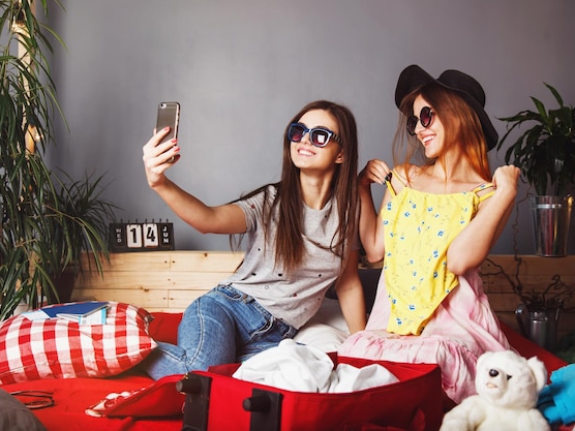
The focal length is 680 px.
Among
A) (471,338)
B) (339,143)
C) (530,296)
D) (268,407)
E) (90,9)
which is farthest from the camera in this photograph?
(90,9)

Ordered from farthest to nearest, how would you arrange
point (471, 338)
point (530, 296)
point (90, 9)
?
point (90, 9)
point (530, 296)
point (471, 338)

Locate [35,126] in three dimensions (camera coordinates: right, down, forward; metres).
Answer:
(-1.12, -0.39, 3.00)

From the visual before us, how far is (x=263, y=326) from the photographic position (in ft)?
7.09

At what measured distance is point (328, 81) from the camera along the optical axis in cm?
345

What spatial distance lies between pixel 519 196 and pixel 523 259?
0.55 m

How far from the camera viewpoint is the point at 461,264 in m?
1.90

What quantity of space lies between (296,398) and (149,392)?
1.53 ft

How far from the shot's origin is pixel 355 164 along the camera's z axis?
7.29 ft

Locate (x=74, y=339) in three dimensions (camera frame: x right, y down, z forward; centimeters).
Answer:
(-64, 37, 204)

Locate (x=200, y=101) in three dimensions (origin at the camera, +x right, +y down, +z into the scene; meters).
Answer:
(-0.45, -0.58, 3.48)

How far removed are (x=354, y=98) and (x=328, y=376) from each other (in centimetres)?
228

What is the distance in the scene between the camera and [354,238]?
2212 mm

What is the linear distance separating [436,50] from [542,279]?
1.26m

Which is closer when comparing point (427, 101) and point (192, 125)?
point (427, 101)

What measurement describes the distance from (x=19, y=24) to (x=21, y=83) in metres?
0.31

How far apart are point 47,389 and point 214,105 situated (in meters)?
1.92

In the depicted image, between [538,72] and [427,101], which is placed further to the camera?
[538,72]

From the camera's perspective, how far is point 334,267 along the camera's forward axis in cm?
222

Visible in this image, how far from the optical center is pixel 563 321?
3.03 metres

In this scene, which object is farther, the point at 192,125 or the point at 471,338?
the point at 192,125

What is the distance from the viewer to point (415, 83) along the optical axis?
2203 mm

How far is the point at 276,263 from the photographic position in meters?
2.17
